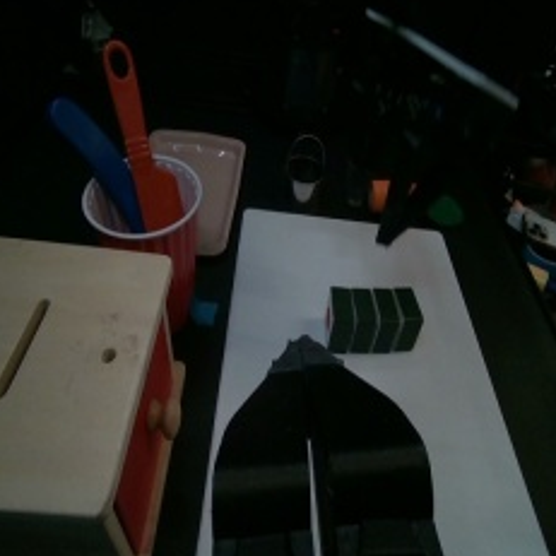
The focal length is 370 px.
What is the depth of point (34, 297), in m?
0.23
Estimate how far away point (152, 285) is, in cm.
24.3
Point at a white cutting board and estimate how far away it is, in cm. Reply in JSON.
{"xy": [477, 446], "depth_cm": 32.4}
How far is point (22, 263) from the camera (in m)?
0.24
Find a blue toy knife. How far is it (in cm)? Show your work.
Position in the image: (90, 145)
Edge pixels: (92, 170), (117, 152)
Size in pixels = √((117 - 92)² + (170 - 152)²) = 31 px
Real size ≈ 2.5 cm
Depth = focal length × real size / size in pixels = 370 × 2.5 / 31 = 29.8 cm
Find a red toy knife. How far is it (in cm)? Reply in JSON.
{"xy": [123, 109], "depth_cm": 31.1}
